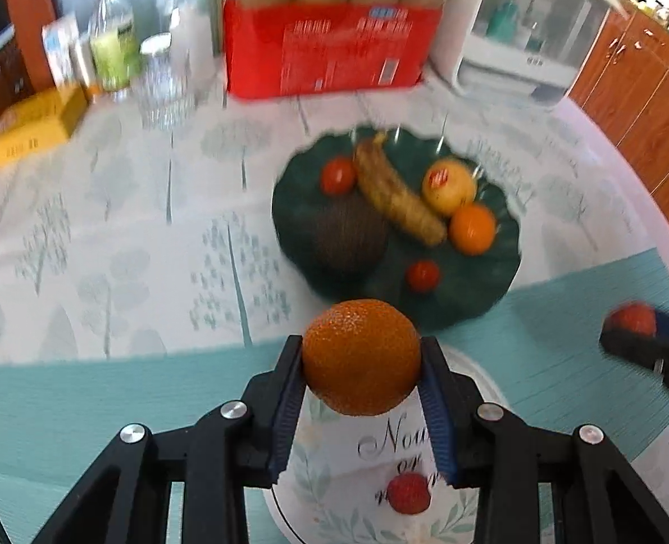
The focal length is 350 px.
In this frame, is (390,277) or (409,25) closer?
(390,277)

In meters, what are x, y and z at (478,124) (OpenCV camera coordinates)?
(0.209, -0.215, 0.441)

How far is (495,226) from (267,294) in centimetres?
21.7

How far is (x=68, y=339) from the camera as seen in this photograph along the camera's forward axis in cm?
24.1

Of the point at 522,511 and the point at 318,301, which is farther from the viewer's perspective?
the point at 318,301

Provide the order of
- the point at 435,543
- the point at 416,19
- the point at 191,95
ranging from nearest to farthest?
the point at 435,543
the point at 416,19
the point at 191,95

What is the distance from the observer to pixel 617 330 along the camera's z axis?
128 millimetres

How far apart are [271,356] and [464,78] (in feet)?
1.613

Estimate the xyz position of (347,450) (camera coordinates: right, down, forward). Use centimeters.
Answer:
(0.8, 13.1, 22.9)

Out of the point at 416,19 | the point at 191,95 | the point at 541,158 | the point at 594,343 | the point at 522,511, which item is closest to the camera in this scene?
the point at 522,511

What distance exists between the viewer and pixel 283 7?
11.38 inches

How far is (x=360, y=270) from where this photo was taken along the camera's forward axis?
0.265 meters

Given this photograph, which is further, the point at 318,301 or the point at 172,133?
the point at 172,133

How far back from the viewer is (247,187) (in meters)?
0.340

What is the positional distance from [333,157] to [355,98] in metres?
0.157

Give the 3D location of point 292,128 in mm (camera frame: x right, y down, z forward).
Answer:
(-52, -174, 394)

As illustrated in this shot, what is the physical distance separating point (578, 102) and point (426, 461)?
2.294 metres

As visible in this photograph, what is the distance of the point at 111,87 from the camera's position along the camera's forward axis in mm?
398

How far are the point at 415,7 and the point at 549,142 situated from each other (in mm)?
300

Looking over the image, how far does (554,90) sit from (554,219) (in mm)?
290

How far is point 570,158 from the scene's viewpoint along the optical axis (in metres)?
0.434

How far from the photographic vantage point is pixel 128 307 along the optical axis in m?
0.265

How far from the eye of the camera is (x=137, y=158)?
0.351m
